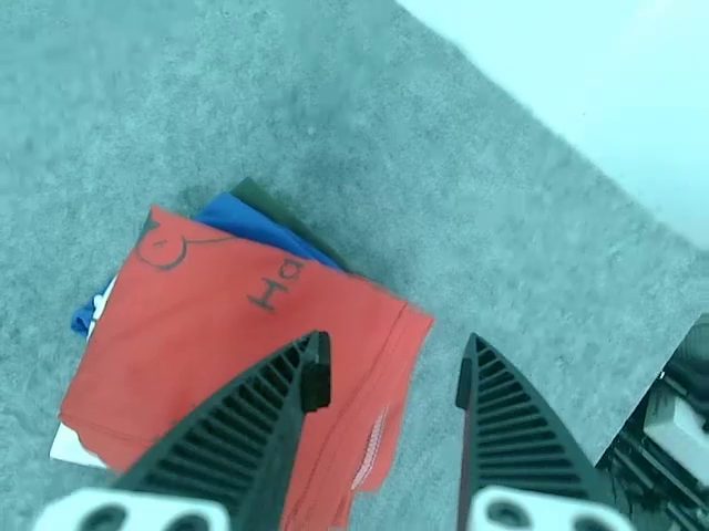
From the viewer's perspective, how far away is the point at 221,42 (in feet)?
1.338

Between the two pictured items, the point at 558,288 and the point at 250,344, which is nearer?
the point at 250,344

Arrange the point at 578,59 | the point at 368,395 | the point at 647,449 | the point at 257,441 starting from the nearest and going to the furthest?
the point at 257,441
the point at 368,395
the point at 578,59
the point at 647,449

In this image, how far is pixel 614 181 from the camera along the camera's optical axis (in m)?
0.420

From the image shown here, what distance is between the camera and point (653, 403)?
103.8cm

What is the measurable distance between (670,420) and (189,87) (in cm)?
103.6

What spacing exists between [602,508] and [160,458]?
0.070 metres

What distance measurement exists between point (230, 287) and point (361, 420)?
99 millimetres

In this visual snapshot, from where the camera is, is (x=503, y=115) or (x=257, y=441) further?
(x=503, y=115)

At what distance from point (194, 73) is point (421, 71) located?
0.185 meters

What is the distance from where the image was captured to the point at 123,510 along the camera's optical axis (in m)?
0.072

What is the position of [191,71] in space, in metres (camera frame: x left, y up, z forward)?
(0.138, 0.154, 0.396)

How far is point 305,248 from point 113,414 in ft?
0.471

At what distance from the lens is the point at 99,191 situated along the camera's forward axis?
358 mm

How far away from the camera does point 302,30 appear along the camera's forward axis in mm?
422

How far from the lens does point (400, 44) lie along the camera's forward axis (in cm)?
43.1

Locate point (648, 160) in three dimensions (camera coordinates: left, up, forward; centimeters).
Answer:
(-22.1, 8.2, 39.2)

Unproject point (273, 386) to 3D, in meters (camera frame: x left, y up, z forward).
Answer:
(0.020, -0.027, 0.111)

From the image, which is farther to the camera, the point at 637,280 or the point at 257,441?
the point at 637,280

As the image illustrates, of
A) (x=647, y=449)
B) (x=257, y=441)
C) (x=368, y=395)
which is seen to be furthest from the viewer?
(x=647, y=449)

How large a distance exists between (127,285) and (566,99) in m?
0.352

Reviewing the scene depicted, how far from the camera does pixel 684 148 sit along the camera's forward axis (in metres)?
0.371

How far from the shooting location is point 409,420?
0.341m
